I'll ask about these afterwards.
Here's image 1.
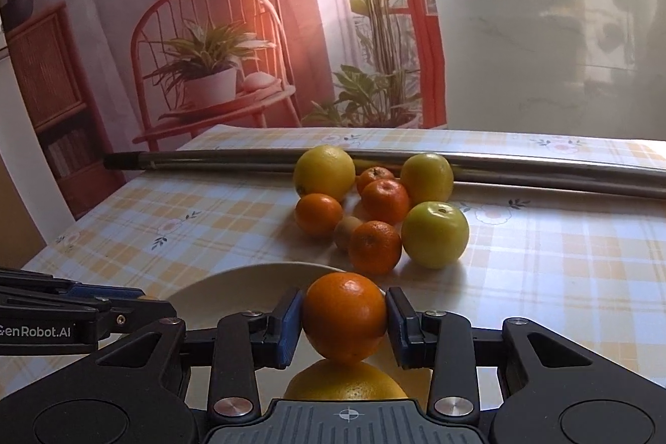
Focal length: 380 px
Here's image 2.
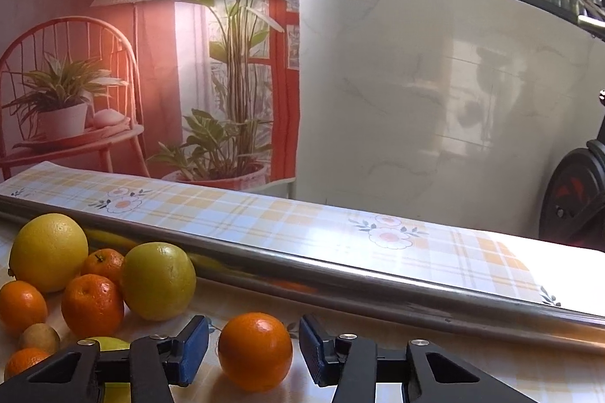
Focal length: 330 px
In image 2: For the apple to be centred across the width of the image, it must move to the right.
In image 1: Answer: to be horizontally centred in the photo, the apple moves left.
